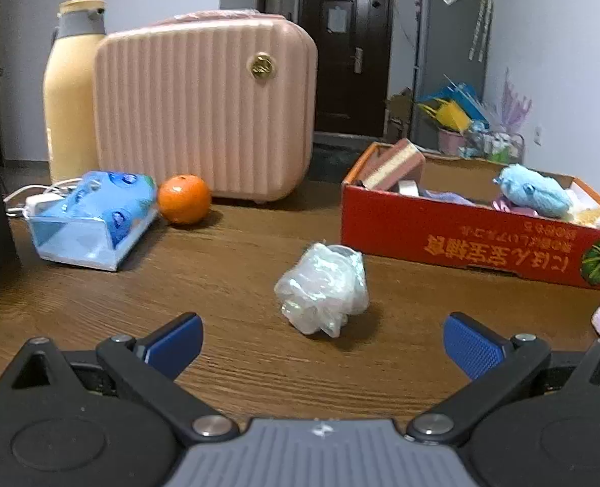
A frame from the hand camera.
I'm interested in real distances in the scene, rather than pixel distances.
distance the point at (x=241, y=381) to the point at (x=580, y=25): 1.73 m
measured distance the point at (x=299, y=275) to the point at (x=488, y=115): 2.25 m
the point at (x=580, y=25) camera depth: 1.03 m
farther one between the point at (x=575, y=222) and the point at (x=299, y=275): the point at (x=575, y=222)
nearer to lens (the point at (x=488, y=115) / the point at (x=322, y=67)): the point at (x=488, y=115)
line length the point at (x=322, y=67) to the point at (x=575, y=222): 4.61 m
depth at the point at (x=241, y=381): 0.23 m
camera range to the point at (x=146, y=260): 0.36 m
